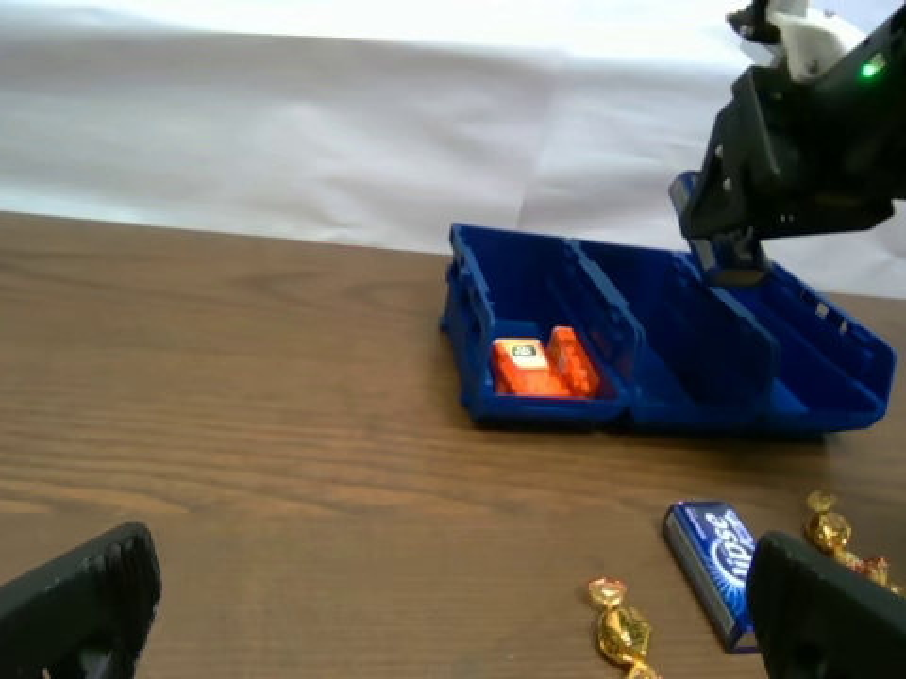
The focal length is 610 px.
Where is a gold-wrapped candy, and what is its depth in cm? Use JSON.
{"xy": [623, 629], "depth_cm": 27.7}
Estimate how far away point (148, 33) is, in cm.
49.3
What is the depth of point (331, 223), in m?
0.597
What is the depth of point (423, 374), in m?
0.446
